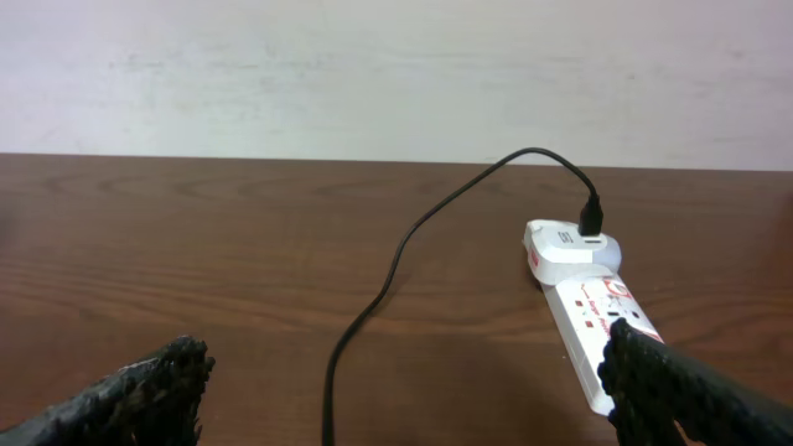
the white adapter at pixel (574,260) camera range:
32cm
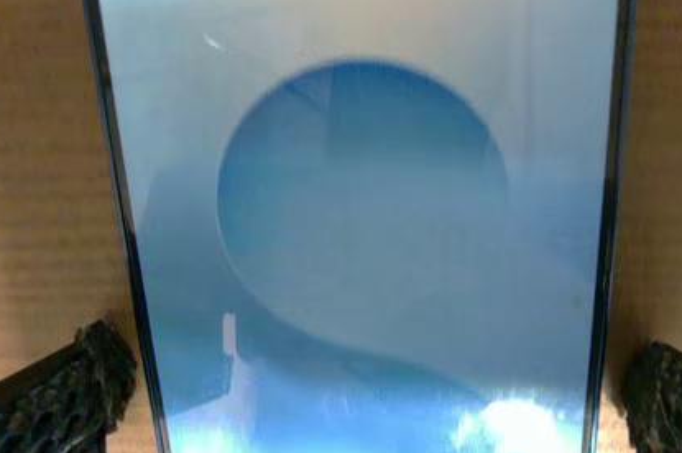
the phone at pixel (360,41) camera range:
8cm
